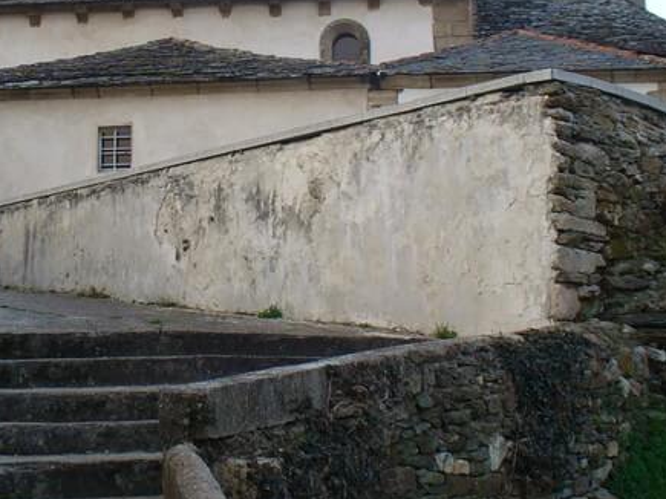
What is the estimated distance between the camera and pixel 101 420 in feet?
19.9

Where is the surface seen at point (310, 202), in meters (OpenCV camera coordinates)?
(-0.21, -0.43, 9.39)

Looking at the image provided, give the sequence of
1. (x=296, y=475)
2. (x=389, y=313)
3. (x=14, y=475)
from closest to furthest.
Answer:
(x=296, y=475), (x=14, y=475), (x=389, y=313)

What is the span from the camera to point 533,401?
6428 millimetres

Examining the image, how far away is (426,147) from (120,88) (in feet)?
32.9

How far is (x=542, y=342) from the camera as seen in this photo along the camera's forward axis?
263 inches

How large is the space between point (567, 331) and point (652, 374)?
1349 mm

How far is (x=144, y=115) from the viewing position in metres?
17.1

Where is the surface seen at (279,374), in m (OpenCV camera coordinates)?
(-0.24, 0.54, 4.54)

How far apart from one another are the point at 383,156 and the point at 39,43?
49.4 ft

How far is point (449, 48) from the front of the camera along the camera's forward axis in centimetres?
1856

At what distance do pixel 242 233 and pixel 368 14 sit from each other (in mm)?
11668

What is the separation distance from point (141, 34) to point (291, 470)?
18.2m

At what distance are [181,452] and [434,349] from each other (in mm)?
2269

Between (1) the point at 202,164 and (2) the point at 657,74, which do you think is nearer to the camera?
(1) the point at 202,164

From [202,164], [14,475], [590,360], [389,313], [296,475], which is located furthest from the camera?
[202,164]

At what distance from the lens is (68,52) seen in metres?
21.5

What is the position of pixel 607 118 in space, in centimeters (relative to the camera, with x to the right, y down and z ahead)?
(202, -98, 787)

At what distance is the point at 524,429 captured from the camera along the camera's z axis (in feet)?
20.8

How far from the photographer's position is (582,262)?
742 cm

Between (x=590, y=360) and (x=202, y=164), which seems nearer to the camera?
(x=590, y=360)

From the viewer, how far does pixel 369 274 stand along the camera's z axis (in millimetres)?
8776

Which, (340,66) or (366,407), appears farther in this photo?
(340,66)
